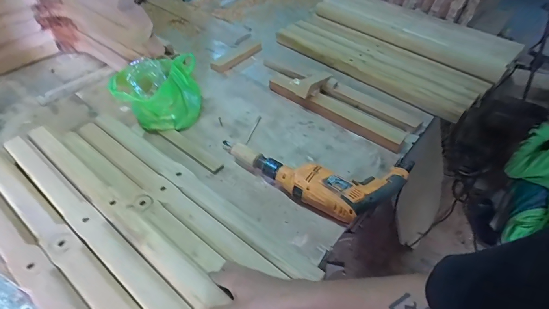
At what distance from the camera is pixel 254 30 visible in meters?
1.17

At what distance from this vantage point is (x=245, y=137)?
799mm

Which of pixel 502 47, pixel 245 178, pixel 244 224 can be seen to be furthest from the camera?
pixel 502 47

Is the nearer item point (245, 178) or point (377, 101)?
point (245, 178)

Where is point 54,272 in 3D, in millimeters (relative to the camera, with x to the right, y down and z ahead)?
(-331, 178, 464)

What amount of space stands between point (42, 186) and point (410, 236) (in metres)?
1.34

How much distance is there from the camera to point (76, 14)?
3.058 ft

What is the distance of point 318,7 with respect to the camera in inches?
45.57

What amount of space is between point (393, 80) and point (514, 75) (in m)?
0.95

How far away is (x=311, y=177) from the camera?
0.63 m

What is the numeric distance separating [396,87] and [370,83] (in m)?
0.09

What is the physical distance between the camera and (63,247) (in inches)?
19.38

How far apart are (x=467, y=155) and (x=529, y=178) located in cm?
45.6

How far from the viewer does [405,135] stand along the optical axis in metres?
0.80

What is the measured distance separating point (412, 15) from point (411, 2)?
9.0 centimetres

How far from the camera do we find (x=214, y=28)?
3.840 feet

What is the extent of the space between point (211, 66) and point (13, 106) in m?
0.57

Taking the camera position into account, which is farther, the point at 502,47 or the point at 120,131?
the point at 502,47

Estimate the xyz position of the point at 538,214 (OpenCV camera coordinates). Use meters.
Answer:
(1.012, 0.231, 1.178)

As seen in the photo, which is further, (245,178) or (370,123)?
(370,123)

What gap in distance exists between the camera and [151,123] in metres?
0.79

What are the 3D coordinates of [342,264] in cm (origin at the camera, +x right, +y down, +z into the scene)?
(30.2, 48.6, 135.9)

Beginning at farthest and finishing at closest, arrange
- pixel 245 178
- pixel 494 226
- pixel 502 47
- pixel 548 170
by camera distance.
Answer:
pixel 494 226, pixel 548 170, pixel 502 47, pixel 245 178
